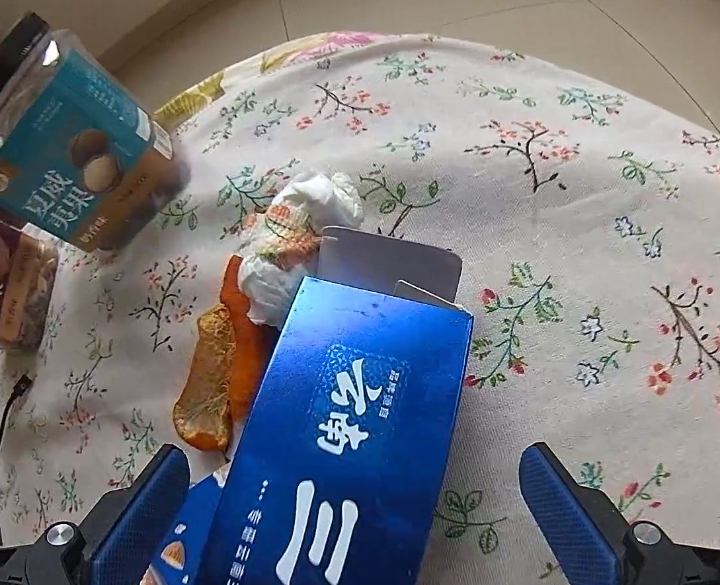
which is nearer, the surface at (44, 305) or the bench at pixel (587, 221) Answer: bench at pixel (587, 221)
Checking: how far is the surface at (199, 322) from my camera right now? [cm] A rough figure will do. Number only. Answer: 17
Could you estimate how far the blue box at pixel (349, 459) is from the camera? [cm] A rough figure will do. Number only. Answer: 10
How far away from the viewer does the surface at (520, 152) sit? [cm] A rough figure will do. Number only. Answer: 16
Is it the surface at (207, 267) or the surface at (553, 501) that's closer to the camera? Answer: surface at (553, 501)
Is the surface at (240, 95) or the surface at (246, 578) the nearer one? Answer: surface at (246, 578)
